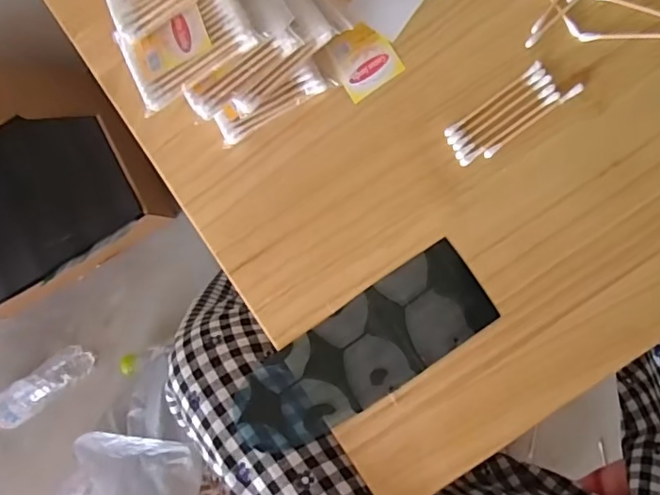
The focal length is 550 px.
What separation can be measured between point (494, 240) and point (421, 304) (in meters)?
0.060

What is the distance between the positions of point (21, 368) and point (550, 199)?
3.150ft

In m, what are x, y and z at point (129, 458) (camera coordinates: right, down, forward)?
(-0.254, 0.275, 0.747)

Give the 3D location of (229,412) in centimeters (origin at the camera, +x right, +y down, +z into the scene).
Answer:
(-6.2, 10.6, 36.3)

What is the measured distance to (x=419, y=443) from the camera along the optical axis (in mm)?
336

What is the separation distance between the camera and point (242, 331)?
39.6 centimetres

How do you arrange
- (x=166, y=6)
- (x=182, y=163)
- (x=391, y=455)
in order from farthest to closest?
(x=182, y=163) → (x=391, y=455) → (x=166, y=6)

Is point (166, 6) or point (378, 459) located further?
point (378, 459)

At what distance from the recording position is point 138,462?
746 mm

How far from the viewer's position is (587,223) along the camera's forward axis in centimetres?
32.0

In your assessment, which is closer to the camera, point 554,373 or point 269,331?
point 554,373

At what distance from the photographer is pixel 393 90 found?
1.155 feet

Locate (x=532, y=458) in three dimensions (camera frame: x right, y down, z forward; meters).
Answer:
(0.312, 0.325, 0.810)

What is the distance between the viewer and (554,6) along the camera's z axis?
0.326 m

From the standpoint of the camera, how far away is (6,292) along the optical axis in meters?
0.956

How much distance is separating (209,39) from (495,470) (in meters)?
0.344

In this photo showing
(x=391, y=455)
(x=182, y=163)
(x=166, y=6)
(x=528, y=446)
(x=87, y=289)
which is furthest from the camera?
(x=87, y=289)

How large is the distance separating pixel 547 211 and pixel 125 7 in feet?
0.857

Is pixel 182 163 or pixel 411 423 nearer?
pixel 411 423

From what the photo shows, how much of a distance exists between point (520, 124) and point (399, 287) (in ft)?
0.408

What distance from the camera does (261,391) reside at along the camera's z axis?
14.18 inches

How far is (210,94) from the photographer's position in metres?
0.330

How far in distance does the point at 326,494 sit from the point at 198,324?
15.7 cm
